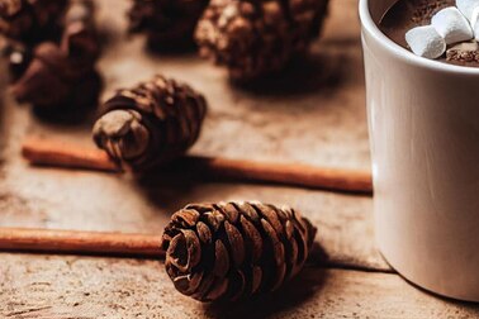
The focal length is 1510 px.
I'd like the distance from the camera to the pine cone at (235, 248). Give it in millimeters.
Approx. 455 millimeters.
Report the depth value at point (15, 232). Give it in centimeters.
Approx. 49.4 centimeters.
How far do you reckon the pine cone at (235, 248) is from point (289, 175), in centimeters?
Approx. 6.9 centimeters.
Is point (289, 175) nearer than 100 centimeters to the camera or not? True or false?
True.
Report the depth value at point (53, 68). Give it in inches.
Approx. 21.8 inches.
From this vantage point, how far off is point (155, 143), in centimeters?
Approx. 50.8 centimeters.
